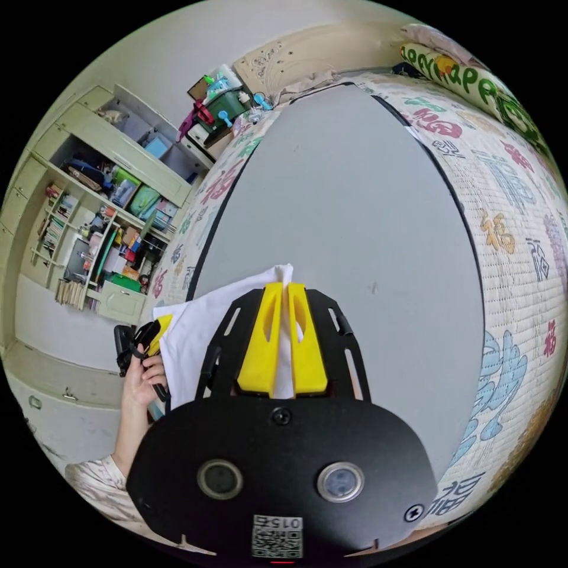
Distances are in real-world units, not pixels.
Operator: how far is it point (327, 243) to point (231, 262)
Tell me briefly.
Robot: About 0.237 m apart.
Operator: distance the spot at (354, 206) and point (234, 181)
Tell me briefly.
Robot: approx 0.556 m
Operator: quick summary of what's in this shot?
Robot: A fisheye view of a black and yellow gripper pinching white fabric over a grey surface on a bed, with a hand holding another device at left and cluttered shelves behind.
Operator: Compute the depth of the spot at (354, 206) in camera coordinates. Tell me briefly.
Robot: 0.263 m or so.
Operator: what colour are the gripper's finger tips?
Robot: bright yellow
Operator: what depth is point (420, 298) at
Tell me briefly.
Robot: Looks like 0.173 m.
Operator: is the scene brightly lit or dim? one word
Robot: Bright
